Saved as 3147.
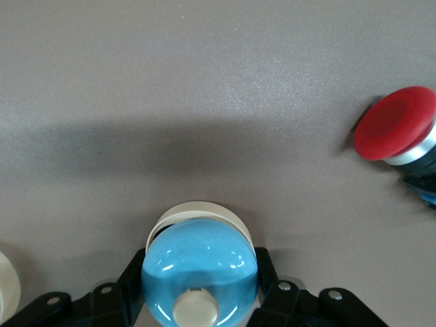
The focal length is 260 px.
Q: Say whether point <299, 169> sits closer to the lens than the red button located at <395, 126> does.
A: No.
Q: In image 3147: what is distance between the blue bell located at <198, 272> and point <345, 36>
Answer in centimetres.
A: 13.1
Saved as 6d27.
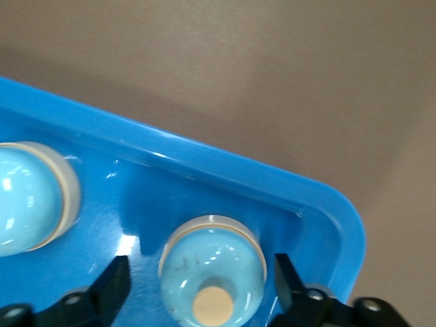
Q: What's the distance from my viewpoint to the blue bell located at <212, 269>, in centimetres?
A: 12.9
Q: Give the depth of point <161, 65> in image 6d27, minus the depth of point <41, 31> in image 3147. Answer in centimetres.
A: 2.9
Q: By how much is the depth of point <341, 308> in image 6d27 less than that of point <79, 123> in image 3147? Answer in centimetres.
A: 3.2
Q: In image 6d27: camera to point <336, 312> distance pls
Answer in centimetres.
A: 10.1
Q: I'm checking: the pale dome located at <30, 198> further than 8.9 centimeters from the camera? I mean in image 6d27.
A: Yes.
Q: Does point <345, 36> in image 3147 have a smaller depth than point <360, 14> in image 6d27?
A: Yes.
